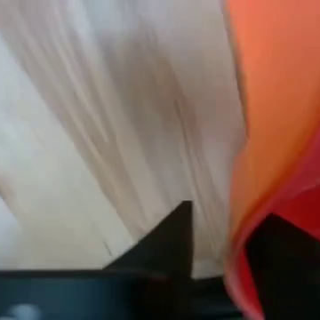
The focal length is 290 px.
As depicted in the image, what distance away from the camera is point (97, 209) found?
0.162 meters

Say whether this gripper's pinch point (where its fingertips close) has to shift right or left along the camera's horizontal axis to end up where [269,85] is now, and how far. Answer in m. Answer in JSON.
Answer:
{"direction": "right", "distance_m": 0.022}

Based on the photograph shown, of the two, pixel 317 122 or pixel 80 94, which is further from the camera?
pixel 80 94

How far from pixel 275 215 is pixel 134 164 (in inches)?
3.08

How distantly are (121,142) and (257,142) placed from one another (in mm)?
64

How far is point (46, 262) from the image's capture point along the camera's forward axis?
0.185m

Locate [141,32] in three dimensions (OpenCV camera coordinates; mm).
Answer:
(-7, -50, 115)

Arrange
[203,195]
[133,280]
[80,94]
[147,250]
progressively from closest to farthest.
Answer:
[133,280] → [147,250] → [80,94] → [203,195]

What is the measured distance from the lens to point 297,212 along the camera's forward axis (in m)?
0.125

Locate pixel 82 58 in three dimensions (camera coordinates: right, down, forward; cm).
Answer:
(-3.2, -4.2, 12.3)

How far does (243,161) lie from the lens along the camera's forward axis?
0.449 ft

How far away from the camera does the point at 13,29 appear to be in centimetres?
11.9

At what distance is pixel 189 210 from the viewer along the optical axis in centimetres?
9.5

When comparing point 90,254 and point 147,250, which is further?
point 90,254

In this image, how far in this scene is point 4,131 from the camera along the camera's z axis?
0.467ft

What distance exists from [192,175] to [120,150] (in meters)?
0.038

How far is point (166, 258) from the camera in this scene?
63mm

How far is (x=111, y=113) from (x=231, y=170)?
6.4cm

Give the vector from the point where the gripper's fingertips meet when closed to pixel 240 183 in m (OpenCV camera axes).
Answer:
(0.020, -0.008, 0.038)

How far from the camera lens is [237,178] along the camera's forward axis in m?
0.145

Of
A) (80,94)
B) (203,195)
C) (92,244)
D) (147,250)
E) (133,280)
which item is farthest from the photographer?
(92,244)

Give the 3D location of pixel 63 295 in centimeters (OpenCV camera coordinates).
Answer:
(-1.2, 1.7, 3.7)

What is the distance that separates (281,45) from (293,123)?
3.1 cm

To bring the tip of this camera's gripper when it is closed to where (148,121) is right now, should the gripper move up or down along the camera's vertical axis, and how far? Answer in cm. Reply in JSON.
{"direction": "up", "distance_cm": 3.8}

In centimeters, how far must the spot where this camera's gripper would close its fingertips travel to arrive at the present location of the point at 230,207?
5.0

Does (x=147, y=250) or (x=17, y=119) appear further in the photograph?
(x=17, y=119)

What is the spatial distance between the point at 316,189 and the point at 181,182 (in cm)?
6.5
